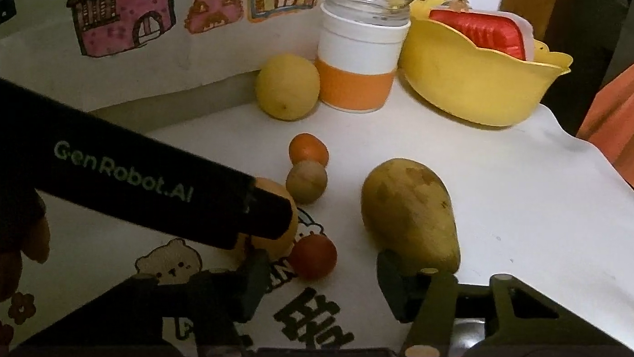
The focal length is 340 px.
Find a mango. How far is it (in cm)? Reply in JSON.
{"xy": [410, 214], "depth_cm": 17.1}
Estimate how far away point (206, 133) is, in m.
0.27
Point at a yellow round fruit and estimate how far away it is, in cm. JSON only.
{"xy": [288, 86], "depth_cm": 27.2}
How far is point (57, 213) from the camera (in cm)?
17.8
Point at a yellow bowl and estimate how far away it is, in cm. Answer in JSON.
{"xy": [478, 80], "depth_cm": 28.1}
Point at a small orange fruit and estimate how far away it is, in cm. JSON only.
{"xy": [309, 149], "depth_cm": 23.4}
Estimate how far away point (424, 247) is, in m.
0.17
